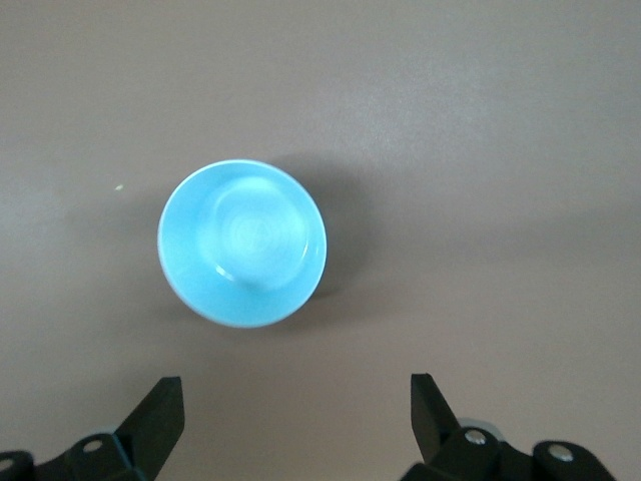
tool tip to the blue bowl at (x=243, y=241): 6.8in
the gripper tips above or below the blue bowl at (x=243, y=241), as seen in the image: below
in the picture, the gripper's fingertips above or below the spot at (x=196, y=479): above
